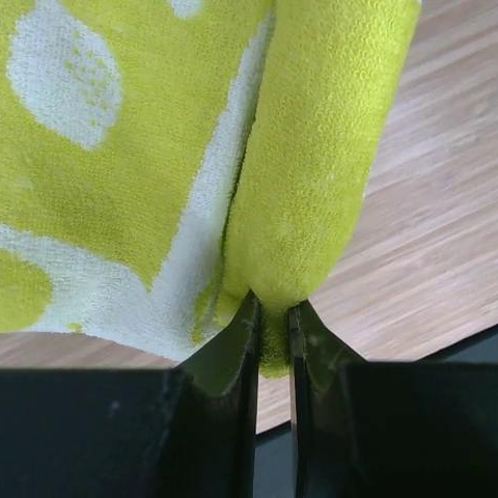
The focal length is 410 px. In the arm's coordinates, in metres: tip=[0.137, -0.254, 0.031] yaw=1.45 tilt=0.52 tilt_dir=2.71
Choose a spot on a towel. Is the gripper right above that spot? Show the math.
Towel: pixel (163, 156)
Spot straight below the gripper: (278, 301)
Gap right in the image ≈ -0.036 m
Gap up in the image ≈ 0.052 m
Image right, in the arm's axes = (cos(yaw), sin(yaw)) = (cos(1.45), sin(1.45)) = (0.121, 0.993)
Image up, in the arm's axes = (-sin(yaw), cos(yaw)) = (-0.993, 0.121)
Move = gap right * image right + gap up * image up = -0.036 * (0.121, 0.993) + 0.052 * (-0.993, 0.121) = (-0.056, -0.029) m
New position = tip + move = (0.137, -0.254) + (-0.056, -0.029) = (0.081, -0.283) m
Distance to move = sqrt((-0.056)^2 + (-0.029)^2) = 0.063 m
Lined up (within 0.02 m)? 0.063 >= 0.02, so no
